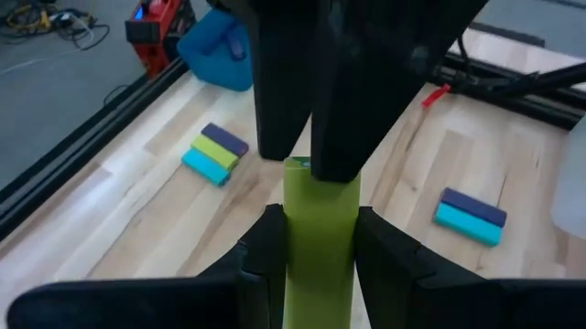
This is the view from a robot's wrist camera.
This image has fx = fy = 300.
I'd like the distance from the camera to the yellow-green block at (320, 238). about 97 mm
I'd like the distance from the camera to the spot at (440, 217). about 368 mm
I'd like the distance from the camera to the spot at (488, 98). about 473 mm
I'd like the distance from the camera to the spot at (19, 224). about 397 mm
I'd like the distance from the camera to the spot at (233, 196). about 409 mm
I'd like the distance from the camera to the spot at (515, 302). about 36 mm
